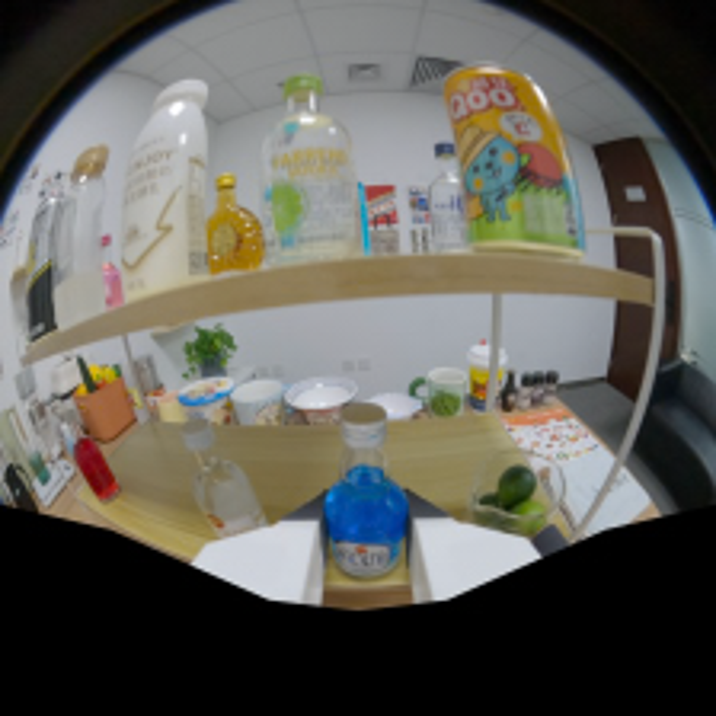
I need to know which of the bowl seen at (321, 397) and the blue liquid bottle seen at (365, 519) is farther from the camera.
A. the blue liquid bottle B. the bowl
B

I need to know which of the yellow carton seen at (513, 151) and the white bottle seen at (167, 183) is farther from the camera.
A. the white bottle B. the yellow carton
A

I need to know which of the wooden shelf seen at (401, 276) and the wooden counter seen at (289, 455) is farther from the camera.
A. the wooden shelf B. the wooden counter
B

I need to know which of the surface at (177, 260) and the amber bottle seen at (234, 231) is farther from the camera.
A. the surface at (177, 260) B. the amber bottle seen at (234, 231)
B

